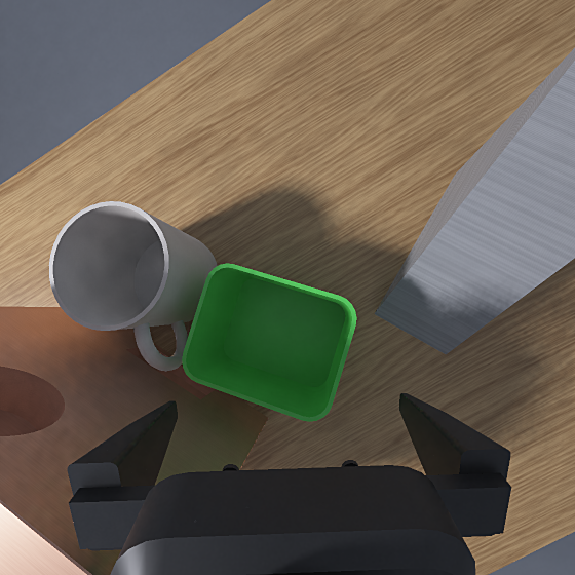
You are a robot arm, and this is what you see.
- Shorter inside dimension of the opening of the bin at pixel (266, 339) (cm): 8 cm
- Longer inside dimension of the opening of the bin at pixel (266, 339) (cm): 10 cm
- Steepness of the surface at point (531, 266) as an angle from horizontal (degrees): 49°
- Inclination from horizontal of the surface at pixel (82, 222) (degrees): 89°
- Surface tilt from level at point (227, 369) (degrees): 90°
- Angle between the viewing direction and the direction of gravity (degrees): 8°
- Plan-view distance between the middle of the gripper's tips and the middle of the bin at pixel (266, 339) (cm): 3 cm
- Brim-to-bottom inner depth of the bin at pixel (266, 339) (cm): 8 cm
